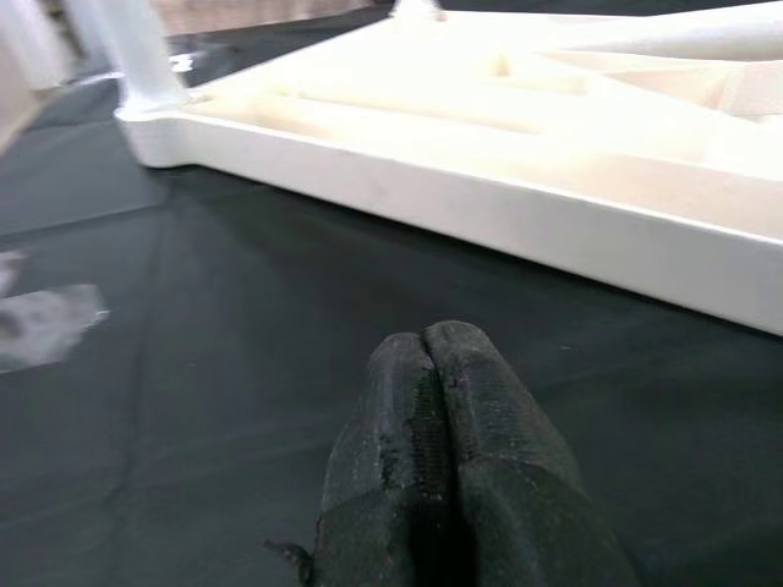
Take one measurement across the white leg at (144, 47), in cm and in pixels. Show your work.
True size ~ 3.3 cm
Edges: (112, 59), (164, 41)
Size in the image = sqrt((164 - 112)**2 + (59 - 41)**2) = 55 px
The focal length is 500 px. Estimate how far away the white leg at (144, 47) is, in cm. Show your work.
Distance = focal length * true size / size in the image = 500 * 3.3 / 55 = 30.0 cm
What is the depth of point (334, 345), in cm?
19.1
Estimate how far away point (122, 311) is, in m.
0.22
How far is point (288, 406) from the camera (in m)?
0.17
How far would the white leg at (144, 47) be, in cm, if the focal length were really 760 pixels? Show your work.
Distance = focal length * true size / size in the image = 760 * 3.3 / 55 = 45.6 cm
